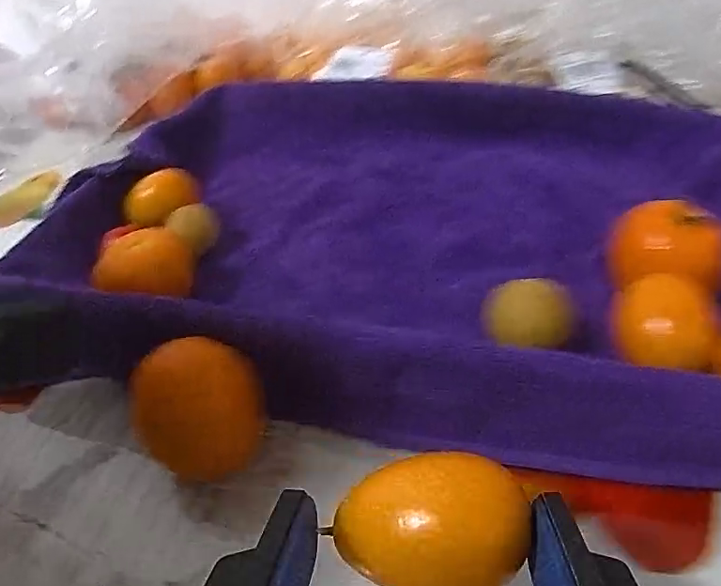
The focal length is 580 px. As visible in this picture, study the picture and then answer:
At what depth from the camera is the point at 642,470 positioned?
138 mm

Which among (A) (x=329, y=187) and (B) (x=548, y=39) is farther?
(B) (x=548, y=39)

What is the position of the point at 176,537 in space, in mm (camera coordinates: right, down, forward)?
(-56, 70, 153)

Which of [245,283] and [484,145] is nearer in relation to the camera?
[245,283]

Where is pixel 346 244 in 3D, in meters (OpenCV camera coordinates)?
(-0.006, -0.021, 0.247)

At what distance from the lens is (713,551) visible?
123mm

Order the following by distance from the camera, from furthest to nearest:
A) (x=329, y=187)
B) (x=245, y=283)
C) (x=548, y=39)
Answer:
(x=548, y=39)
(x=329, y=187)
(x=245, y=283)

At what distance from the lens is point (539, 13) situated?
36.3 centimetres

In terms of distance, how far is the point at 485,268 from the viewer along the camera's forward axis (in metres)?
0.223

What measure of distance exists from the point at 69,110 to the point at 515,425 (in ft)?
1.296

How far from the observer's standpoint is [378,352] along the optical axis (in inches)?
5.96

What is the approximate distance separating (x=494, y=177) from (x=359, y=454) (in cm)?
16.7

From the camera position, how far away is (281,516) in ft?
0.336

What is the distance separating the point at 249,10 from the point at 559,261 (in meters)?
0.413

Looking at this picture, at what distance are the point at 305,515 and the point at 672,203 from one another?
0.531 feet

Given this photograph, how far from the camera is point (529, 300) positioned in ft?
0.568

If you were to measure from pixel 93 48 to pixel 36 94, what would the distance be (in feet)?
0.215

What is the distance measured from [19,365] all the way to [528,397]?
0.128 meters

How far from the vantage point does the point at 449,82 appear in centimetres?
30.9

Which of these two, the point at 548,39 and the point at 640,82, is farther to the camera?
the point at 548,39

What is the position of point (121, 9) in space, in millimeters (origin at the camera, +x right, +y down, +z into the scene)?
(-172, -203, 351)

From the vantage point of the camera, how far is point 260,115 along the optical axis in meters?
0.343

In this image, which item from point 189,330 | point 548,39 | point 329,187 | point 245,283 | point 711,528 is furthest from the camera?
point 548,39
